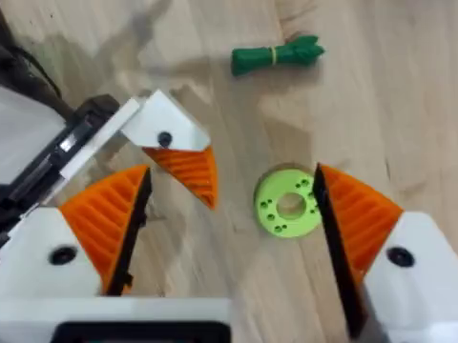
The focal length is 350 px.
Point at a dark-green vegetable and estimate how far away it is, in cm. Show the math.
Location: (278, 55)
Opposite edges: (231, 61), (322, 48)
Size in the image = √((322 − 231)² + (61 − 48)²) = 92 px
Real size ≈ 10.7 cm
Depth = focal length × real size / size in the image = 350 × 10.7 / 92 = 40.7 cm
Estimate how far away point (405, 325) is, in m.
0.094
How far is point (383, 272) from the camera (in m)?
0.111
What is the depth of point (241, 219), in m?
0.476
